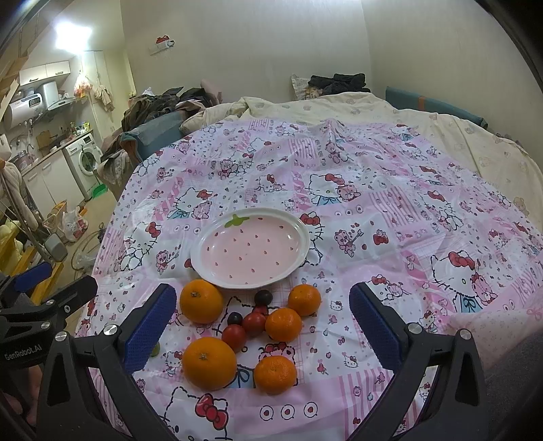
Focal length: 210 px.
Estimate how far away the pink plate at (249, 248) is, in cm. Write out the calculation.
Physical size ≈ 19.7 cm
Edges: (192, 265), (307, 231)
Apparent size = √((307 − 192)² + (265 − 231)²) = 120 px
Distance = focal length × physical size / apparent size = 210 × 19.7 / 120 = 34.5 cm
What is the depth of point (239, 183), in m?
0.528
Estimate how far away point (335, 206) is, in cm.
40.8
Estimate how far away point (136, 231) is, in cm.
40.6
